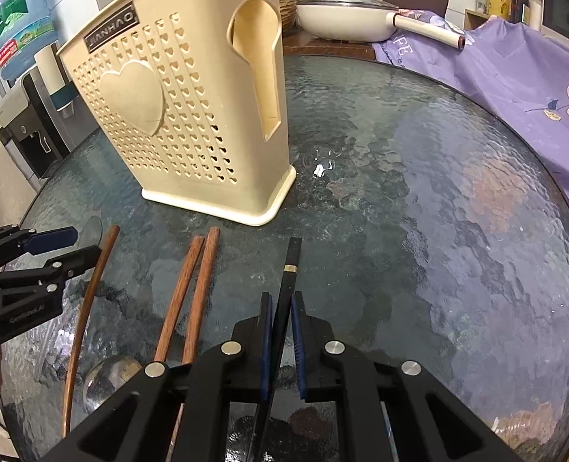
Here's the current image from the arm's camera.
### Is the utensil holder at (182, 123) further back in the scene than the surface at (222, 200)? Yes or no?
no

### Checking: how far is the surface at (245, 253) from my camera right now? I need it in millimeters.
In this image, the depth of the surface at (245, 253) is roughly 157mm.

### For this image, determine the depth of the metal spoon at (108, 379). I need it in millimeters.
The camera is separated from the metal spoon at (108, 379) by 109mm.

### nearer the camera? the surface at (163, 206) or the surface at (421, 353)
Of the surface at (163, 206) and the surface at (421, 353), the one in front from the camera's view is the surface at (421, 353).

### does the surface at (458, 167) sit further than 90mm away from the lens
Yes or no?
yes

